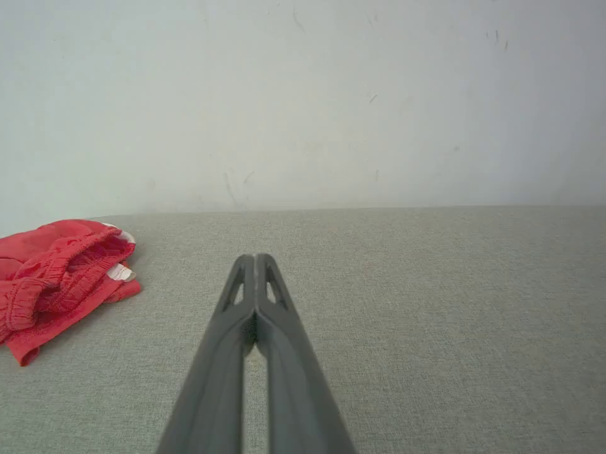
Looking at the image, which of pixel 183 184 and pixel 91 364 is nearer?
pixel 91 364

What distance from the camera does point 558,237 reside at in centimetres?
39.9

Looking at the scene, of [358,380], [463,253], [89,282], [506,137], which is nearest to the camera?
[358,380]

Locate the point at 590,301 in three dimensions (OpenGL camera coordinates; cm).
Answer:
(25.9, -6.7, -30.3)

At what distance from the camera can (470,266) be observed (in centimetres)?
33.8

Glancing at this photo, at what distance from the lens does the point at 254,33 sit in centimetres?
42.5

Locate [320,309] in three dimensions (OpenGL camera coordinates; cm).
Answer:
(1.5, -7.2, -27.8)

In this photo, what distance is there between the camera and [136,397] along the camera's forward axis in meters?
0.21

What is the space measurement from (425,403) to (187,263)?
247 millimetres

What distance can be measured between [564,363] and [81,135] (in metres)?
0.66

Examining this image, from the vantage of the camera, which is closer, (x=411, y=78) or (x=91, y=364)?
(x=91, y=364)

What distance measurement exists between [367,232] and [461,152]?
28.9 cm

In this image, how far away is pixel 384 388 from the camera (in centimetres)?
22.4

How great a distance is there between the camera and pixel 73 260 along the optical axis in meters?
0.28

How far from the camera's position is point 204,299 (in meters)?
0.28

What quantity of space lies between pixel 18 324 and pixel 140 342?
9.6cm

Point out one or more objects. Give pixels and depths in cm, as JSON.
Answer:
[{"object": "garment", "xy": [36, 283], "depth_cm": 22.2}]

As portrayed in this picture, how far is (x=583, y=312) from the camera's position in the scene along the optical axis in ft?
0.96
